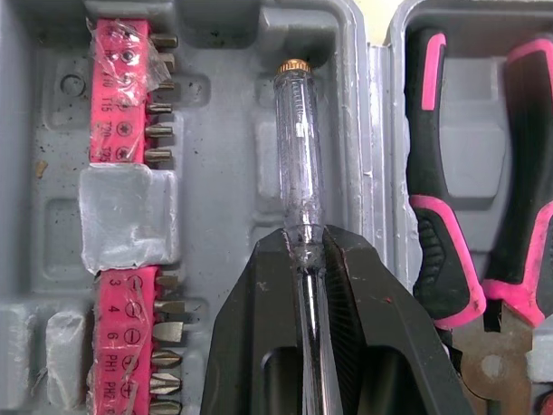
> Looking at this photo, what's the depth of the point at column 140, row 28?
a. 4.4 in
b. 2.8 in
a
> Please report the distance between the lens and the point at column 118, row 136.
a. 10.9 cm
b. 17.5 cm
a
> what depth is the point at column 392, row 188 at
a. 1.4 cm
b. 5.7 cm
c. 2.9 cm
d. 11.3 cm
d
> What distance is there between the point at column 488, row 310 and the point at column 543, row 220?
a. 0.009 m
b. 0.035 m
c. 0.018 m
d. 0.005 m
b
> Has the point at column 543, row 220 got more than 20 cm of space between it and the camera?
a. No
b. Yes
a
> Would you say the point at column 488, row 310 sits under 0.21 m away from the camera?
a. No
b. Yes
b
